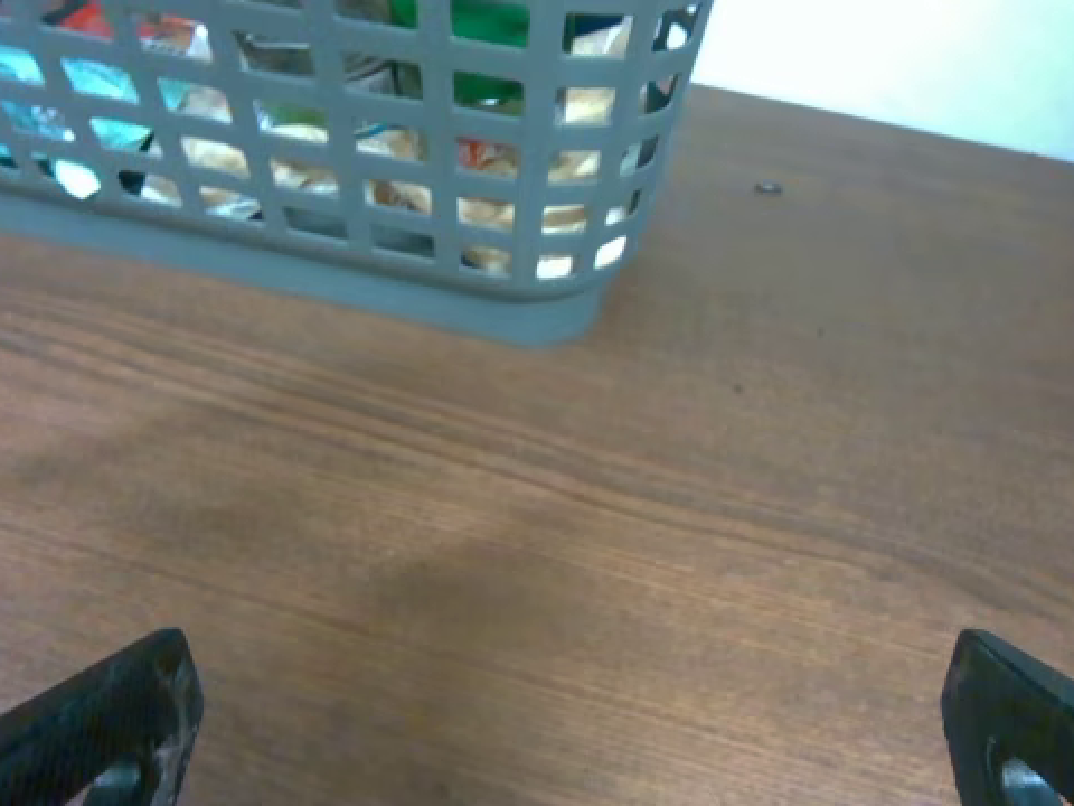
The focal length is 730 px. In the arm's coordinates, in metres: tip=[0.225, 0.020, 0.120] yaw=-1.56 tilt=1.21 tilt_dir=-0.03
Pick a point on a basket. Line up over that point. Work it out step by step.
Basket: at (383, 155)
Where the gripper would land: below the image
Gap right in the image ≈ -0.069 m
Gap up in the image ≈ 0.209 m
Image right, in the arm's axes = (cos(yaw), sin(yaw)) = (cos(-1.56), sin(-1.56)) = (0.011, -1.000)
Image up, in the arm's axes = (-sin(yaw), cos(yaw)) = (1.000, 0.011)
Move = gap right × image right + gap up × image up = -0.069 × (0.011, -1.000) + 0.209 × (1.000, 0.011) = (0.208, 0.071) m
New position = tip + move = (0.225, 0.020) + (0.208, 0.071) = (0.433, 0.091) m
Length of the move = √(0.208² + 0.071²) = 0.220 m
Already lined up (within 0.02 m)? 0.220 ≥ 0.02, so no
